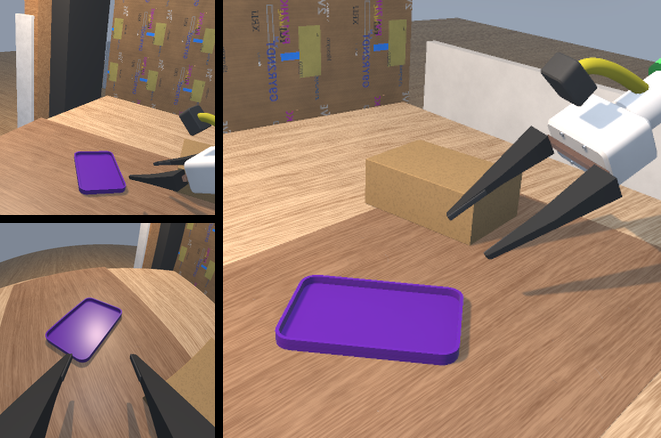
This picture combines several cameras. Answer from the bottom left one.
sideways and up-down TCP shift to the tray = 1.3 inches left, 0.2 inches up.
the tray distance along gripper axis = 3.8 inches.
